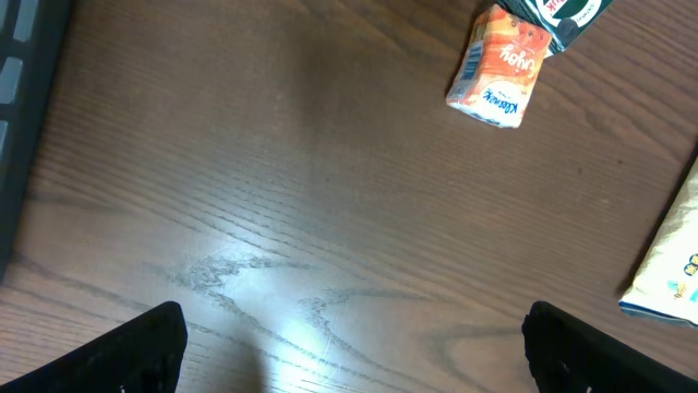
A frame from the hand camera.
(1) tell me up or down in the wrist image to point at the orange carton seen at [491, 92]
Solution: up
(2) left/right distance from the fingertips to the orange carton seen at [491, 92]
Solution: right by 0.100 meters
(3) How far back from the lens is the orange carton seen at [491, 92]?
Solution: 0.251 meters
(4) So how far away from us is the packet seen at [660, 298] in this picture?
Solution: 0.328 meters
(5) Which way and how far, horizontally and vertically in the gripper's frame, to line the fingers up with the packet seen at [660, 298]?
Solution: right by 0.290 meters; down by 0.157 meters
